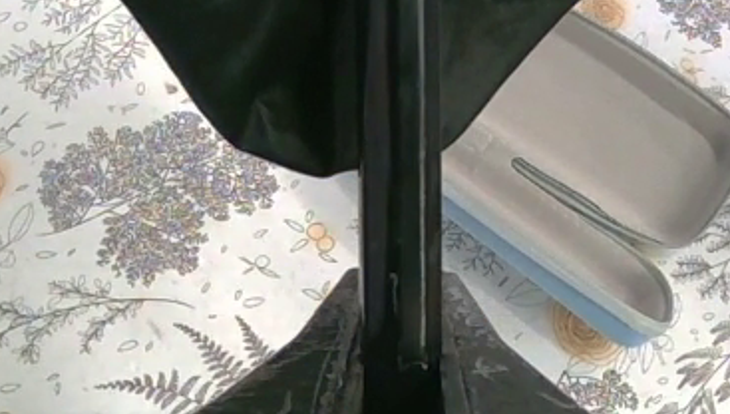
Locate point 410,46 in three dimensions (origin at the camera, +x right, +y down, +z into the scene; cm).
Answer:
(0.6, -1.9, 10.1)

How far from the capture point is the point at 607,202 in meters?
0.459

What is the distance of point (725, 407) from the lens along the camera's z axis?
1.401ft

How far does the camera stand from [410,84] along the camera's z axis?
10.1cm

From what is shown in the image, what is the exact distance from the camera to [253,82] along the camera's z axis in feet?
0.405

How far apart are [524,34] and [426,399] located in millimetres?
58

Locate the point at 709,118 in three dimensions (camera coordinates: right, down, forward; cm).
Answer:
(18.3, -4.7, 44.3)

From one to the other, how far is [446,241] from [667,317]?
116 millimetres

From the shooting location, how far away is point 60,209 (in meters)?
0.419

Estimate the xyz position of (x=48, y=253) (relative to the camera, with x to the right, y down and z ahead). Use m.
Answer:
(-0.147, 0.021, 0.409)

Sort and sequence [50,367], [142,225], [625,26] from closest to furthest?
[50,367]
[142,225]
[625,26]

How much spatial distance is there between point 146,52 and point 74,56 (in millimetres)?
36

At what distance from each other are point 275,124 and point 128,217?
31.2 cm

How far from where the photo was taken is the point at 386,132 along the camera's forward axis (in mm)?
102

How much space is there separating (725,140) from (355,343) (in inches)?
15.30

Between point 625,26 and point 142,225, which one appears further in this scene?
point 625,26

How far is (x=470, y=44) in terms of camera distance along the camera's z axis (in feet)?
0.399

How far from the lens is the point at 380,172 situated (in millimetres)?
103

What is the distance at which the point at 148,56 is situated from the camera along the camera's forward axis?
0.462 m

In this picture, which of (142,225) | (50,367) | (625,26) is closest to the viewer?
(50,367)
